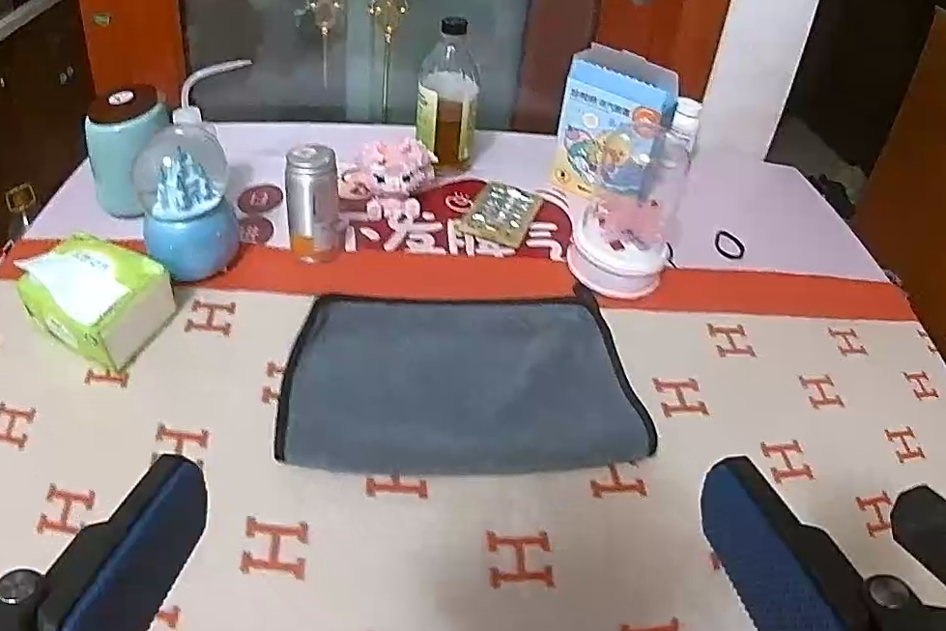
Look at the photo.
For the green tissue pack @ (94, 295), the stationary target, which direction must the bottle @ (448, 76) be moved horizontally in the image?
Left.
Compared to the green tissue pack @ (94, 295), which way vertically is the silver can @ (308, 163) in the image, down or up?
Up.
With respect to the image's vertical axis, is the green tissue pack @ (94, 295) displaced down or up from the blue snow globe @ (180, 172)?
Down.
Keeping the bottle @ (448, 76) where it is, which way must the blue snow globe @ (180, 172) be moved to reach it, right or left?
Right.
